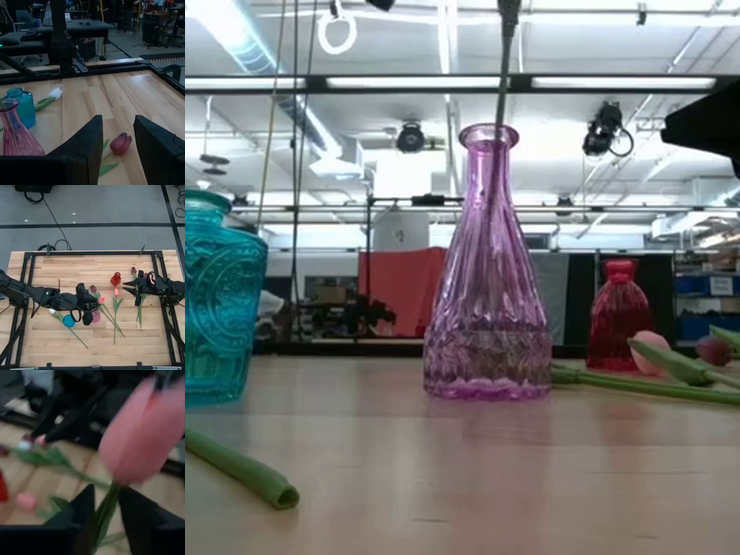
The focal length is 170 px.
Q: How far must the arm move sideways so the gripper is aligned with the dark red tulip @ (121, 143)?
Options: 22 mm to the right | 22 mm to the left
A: 22 mm to the right
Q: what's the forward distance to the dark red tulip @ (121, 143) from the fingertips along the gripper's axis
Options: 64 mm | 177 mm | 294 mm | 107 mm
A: 177 mm
